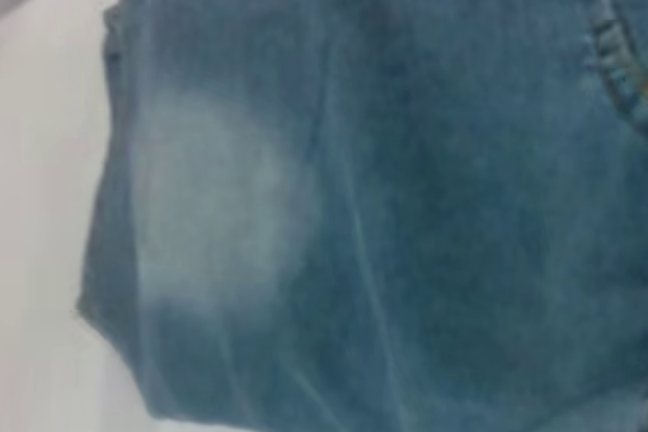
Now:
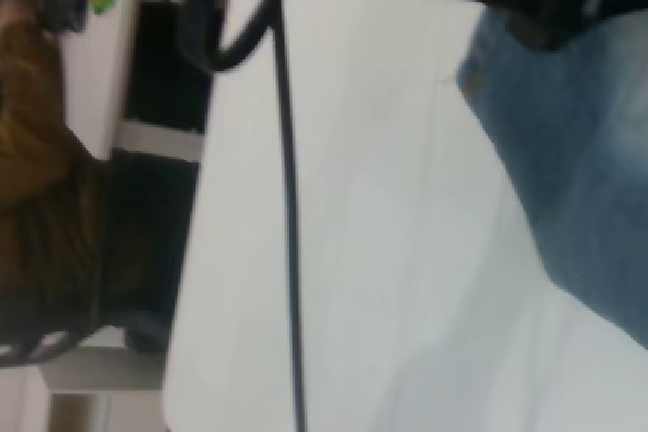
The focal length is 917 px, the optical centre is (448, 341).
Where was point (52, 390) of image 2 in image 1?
out of view
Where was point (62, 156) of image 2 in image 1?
out of view
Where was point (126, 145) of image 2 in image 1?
out of view
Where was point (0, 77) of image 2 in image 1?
out of view
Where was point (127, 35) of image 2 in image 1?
out of view
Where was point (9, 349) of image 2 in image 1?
out of view
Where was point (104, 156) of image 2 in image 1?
out of view
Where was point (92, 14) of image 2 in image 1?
out of view
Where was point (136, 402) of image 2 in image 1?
out of view
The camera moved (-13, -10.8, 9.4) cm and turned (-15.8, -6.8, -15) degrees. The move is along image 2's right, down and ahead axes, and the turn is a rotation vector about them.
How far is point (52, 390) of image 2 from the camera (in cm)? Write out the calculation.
Same point in image 1: out of view, so can't triangulate
Depth by eye ≈ 347.6 cm
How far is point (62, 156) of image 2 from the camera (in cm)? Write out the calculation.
Same point in image 1: out of view, so can't triangulate
Depth by eye ≈ 180.5 cm
